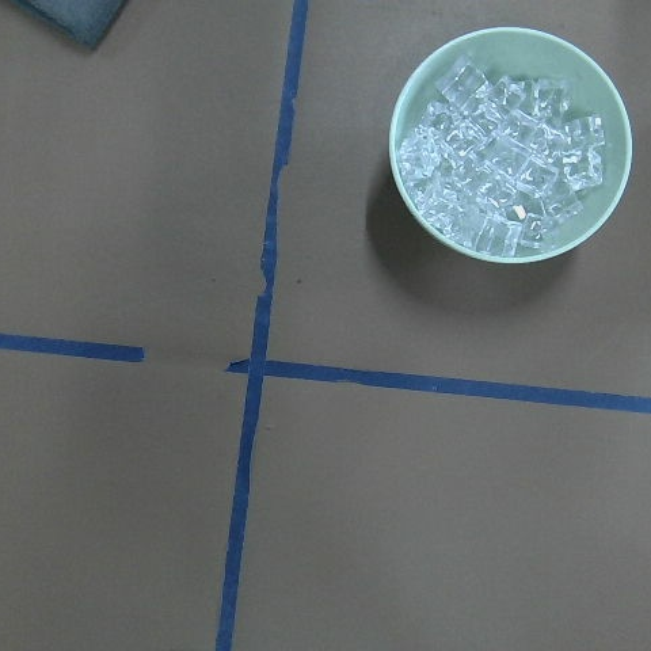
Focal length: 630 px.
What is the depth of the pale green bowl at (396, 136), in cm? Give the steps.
Actual size: about 13.5 cm
Opposite edges: (389, 145), (631, 145)
Size in the image = 631 - 389 = 242 px
Distance from the camera = focal length * actual size / size in the image = 630 * 13.5 / 242 = 35.1 cm
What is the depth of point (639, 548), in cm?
38.8
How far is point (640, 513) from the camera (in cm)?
38.9
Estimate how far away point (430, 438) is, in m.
0.393
